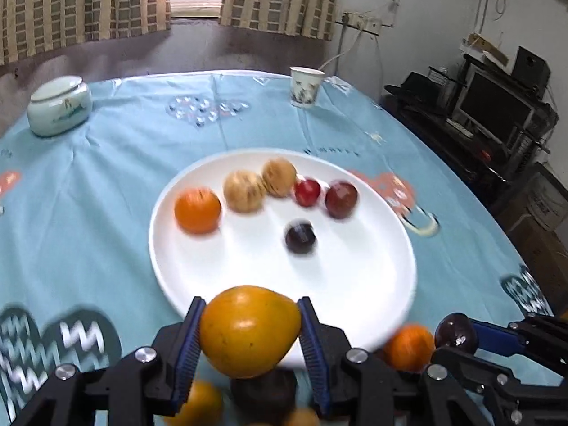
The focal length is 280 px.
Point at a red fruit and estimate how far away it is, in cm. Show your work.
Position in the image: (306, 191)
Opposite edges: (303, 180), (312, 206)
Span in pixels = √((312 − 303)² + (206 − 180)²) = 28 px
True span ≈ 3.1 cm
Depth = focal length × true span / span in pixels = 280 × 3.1 / 28 = 31.0 cm
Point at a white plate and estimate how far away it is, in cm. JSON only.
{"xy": [358, 274], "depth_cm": 25.6}
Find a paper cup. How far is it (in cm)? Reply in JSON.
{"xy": [306, 81], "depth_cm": 50.3}
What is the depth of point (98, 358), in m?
0.176
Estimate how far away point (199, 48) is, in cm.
95.1
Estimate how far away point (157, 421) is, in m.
0.152
